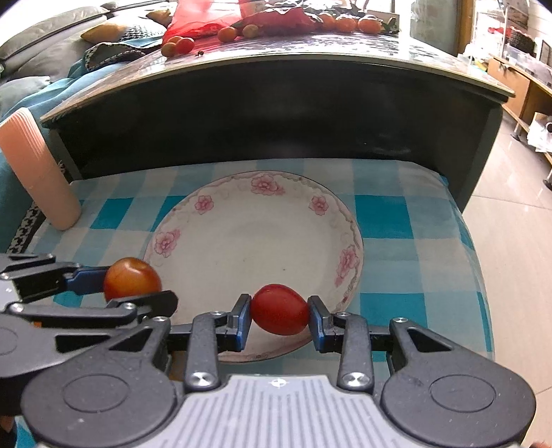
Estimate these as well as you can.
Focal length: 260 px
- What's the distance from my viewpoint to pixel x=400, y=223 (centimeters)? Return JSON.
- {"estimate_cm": 23.9}
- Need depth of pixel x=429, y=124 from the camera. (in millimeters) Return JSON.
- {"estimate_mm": 240}
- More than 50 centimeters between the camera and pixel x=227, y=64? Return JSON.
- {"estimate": false}
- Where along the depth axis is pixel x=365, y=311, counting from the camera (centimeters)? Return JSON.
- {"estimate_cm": 18.8}
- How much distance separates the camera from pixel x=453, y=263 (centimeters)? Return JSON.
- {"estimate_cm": 20.1}
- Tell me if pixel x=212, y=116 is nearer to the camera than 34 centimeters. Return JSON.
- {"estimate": true}
